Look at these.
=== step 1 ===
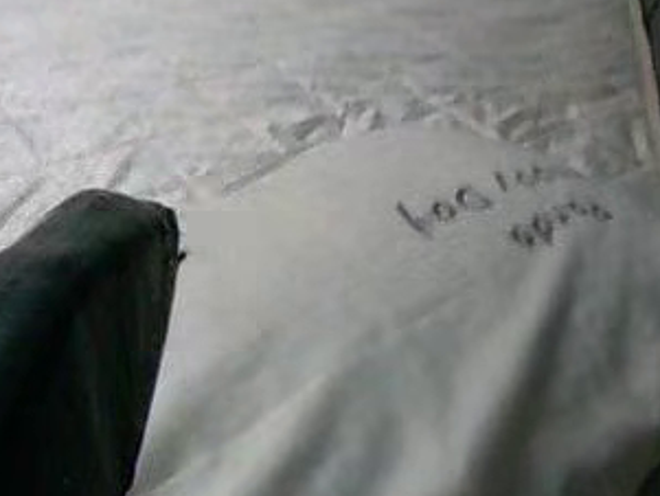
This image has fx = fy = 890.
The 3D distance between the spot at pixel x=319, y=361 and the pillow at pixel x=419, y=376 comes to 5 centimeters.
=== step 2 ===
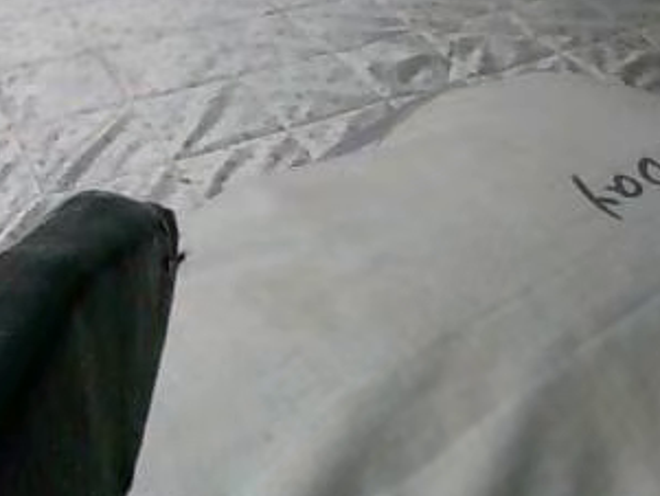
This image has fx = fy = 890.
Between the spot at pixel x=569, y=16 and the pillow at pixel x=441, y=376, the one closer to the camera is the pillow at pixel x=441, y=376.
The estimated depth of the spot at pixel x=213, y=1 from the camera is 86 centimeters.
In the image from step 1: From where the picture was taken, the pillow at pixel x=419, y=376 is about 40 centimeters away.
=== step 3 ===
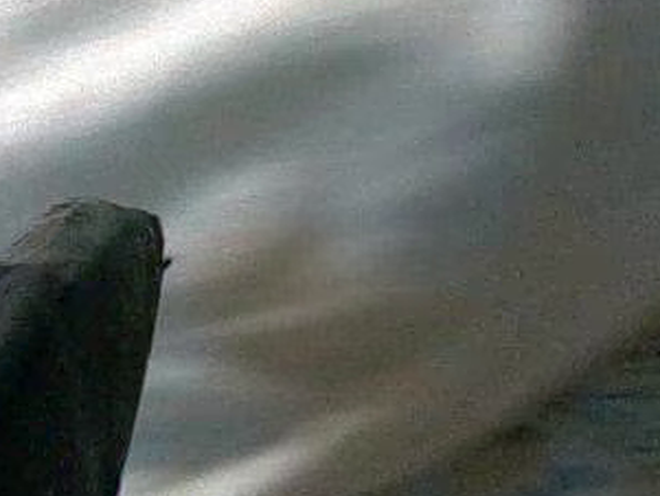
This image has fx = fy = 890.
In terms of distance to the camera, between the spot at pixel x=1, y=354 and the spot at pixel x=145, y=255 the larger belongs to the spot at pixel x=145, y=255.
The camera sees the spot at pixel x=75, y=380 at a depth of 8 centimeters.
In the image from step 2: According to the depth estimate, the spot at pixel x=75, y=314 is 7 centimeters from the camera.
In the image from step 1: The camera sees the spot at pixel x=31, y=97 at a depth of 91 centimeters.
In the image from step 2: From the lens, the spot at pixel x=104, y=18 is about 84 centimeters away.
